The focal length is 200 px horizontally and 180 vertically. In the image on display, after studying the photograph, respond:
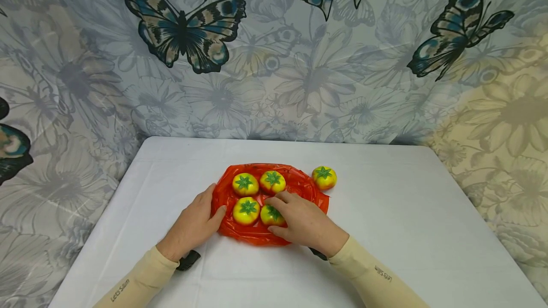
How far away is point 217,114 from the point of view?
0.60 m

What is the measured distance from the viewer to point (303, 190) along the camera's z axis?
1.766 ft

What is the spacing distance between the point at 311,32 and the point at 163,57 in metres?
0.33

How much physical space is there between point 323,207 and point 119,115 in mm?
644

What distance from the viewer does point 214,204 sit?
48.8 centimetres

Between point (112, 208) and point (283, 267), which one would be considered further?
point (112, 208)

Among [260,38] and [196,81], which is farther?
[196,81]

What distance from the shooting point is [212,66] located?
1.560 feet

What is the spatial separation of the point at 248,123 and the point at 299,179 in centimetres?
26.2

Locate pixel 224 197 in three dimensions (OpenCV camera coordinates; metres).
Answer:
(-0.106, 0.121, 0.497)

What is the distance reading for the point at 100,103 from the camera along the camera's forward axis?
516 mm

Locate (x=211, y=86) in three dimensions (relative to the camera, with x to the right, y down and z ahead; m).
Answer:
(-0.146, -0.194, 0.520)

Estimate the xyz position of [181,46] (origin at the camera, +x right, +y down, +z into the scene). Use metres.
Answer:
(-0.183, -0.256, 0.429)

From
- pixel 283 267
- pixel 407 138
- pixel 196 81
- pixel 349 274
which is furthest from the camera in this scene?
pixel 407 138

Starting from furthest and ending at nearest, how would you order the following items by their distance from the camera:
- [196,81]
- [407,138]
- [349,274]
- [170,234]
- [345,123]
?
[407,138] > [345,123] > [196,81] > [170,234] > [349,274]

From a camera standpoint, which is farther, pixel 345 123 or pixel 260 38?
pixel 345 123

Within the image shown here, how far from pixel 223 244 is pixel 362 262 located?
11.66 inches

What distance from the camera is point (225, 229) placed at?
17.74 inches

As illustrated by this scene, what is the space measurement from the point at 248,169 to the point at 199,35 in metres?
0.38

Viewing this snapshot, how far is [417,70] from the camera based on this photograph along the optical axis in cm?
48.1

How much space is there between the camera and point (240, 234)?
0.44 meters

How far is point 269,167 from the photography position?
1.927 feet

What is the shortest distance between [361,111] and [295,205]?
1.287 feet
